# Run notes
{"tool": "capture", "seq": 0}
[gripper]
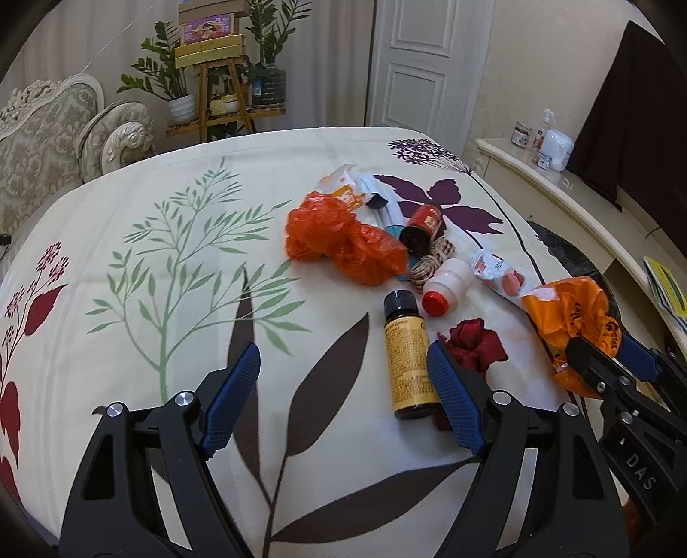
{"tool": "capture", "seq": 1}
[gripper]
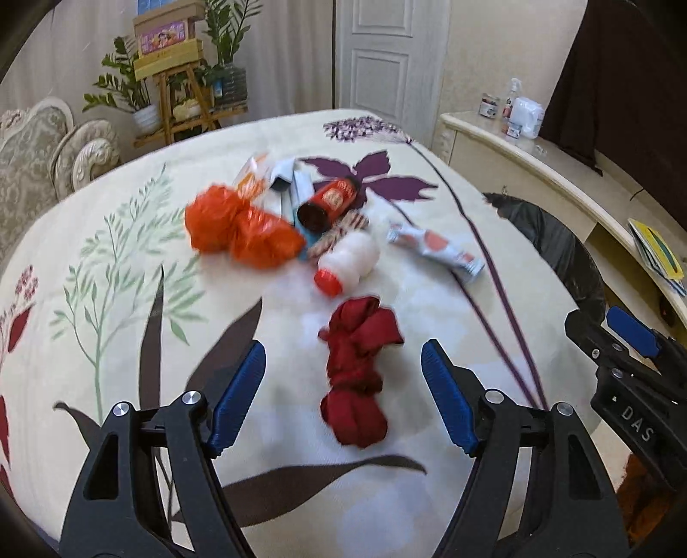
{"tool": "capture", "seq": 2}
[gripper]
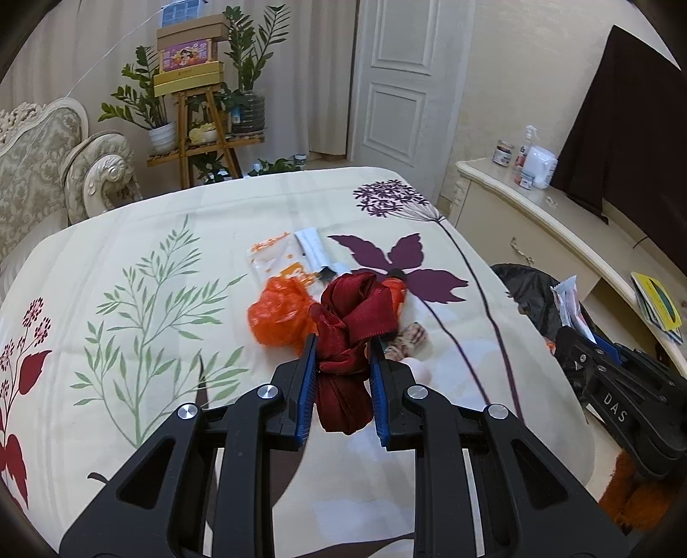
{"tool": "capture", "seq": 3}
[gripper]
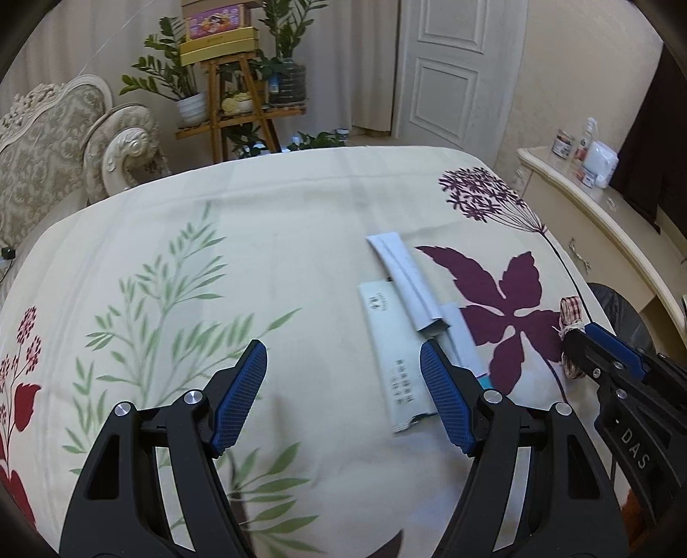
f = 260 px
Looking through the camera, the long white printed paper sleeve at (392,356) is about 129 mm away.
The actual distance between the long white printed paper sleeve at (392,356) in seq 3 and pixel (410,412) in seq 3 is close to 31 mm.
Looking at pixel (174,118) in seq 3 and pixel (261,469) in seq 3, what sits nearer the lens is pixel (261,469) in seq 3.
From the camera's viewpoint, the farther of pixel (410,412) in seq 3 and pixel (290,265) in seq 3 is pixel (290,265) in seq 3.
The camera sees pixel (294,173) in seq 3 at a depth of 257 mm.
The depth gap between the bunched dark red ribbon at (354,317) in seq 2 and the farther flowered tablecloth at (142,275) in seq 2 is 117 mm.
